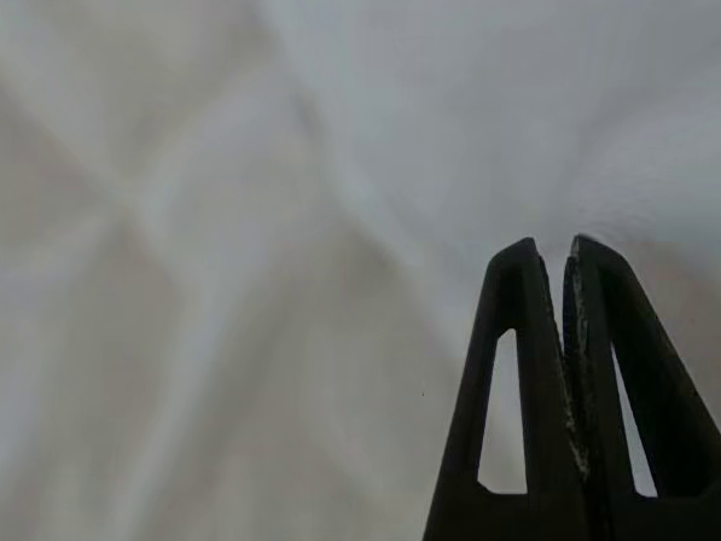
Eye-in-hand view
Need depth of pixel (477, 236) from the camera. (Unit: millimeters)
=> The depth of pixel (477, 236) is 183 millimeters.
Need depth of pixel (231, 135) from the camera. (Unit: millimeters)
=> The depth of pixel (231, 135) is 205 millimeters.
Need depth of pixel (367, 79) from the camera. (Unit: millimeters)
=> The depth of pixel (367, 79) is 206 millimeters.
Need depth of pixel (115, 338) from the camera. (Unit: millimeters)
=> The depth of pixel (115, 338) is 190 millimeters.
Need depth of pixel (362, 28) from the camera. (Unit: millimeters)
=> The depth of pixel (362, 28) is 209 millimeters.
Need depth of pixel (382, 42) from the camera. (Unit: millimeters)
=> The depth of pixel (382, 42) is 207 millimeters.
